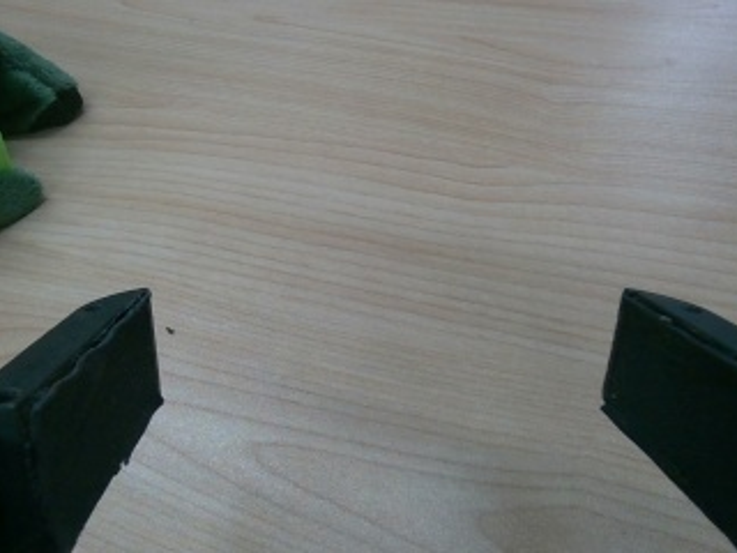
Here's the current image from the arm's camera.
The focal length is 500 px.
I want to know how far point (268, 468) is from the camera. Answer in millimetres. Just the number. 125
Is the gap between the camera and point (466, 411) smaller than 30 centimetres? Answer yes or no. Yes
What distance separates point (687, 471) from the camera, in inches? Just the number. 3.2
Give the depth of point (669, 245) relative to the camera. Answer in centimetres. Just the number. 17.0
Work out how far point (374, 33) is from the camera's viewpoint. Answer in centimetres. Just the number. 25.9
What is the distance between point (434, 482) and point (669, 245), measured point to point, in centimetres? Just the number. 11.2
